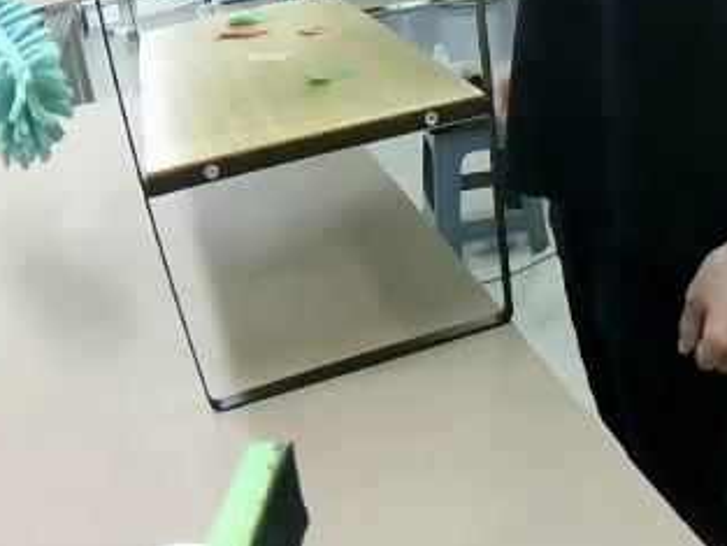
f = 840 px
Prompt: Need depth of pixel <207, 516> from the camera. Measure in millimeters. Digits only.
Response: 448

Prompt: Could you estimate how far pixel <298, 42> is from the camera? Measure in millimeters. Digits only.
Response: 654

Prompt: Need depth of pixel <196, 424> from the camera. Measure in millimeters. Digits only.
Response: 521

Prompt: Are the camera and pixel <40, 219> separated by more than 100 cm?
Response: no

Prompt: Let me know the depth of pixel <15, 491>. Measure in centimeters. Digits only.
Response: 48

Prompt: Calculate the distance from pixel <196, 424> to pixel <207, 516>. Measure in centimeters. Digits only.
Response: 9

